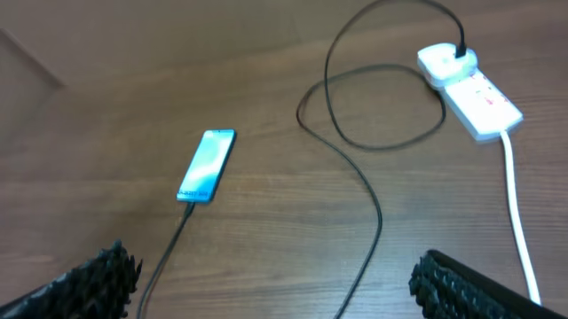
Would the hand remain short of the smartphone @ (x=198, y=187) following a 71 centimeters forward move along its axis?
no

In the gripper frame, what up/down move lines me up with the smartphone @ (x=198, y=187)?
down by 19.0 centimeters

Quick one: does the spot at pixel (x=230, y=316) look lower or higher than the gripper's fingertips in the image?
lower

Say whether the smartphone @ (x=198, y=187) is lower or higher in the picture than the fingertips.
higher

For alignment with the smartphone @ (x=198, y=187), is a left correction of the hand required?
yes

